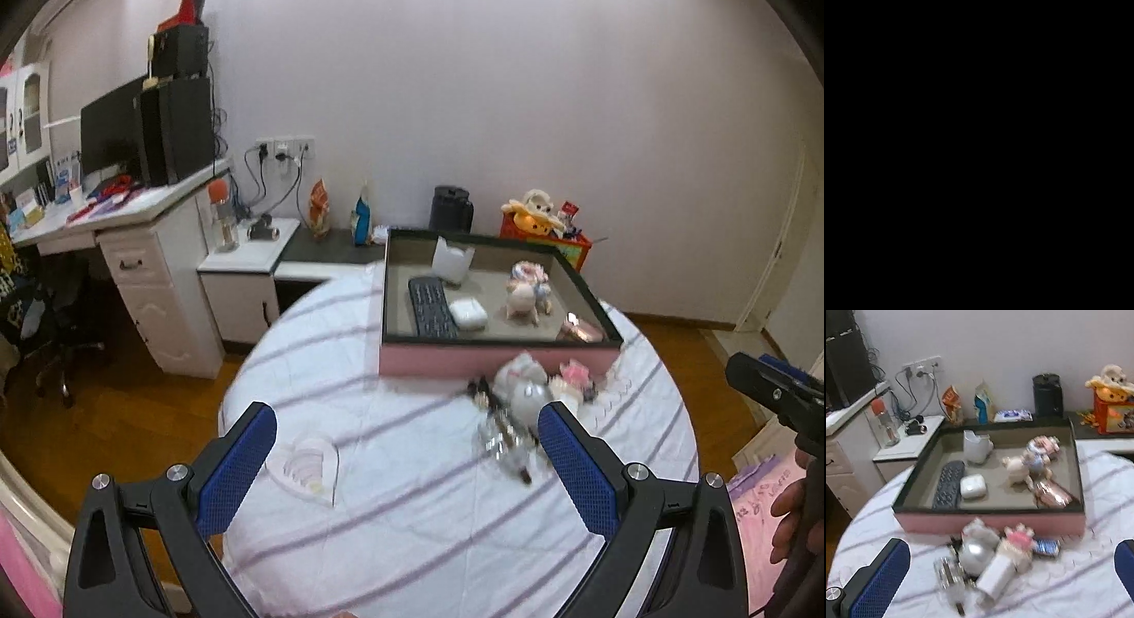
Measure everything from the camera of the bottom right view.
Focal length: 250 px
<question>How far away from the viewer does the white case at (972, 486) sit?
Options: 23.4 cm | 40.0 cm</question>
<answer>40.0 cm</answer>
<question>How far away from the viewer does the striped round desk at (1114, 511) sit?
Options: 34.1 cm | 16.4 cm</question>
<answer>34.1 cm</answer>
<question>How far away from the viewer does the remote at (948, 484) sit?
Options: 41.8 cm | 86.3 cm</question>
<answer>41.8 cm</answer>
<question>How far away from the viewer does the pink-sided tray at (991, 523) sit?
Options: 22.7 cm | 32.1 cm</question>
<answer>32.1 cm</answer>
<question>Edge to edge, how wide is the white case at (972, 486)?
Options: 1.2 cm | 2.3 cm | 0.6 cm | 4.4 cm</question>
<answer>4.4 cm</answer>
